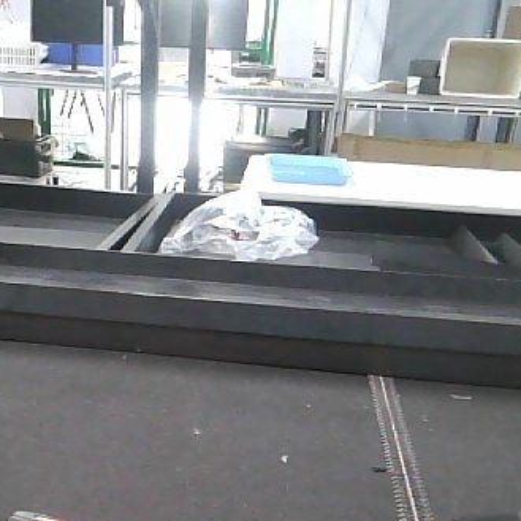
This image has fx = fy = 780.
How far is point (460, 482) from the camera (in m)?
0.720
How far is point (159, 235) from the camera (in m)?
1.716
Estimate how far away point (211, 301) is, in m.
0.916
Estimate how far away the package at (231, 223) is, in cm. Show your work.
Physical size ~ 28.4 cm
Opposite edges: (185, 219), (316, 233)
Apparent size = sqrt((316 - 185)**2 + (233 - 219)**2) = 132 px
Distance from the camera = focal length * physical size / apparent size = 780 * 28.4 / 132 = 167.8 cm
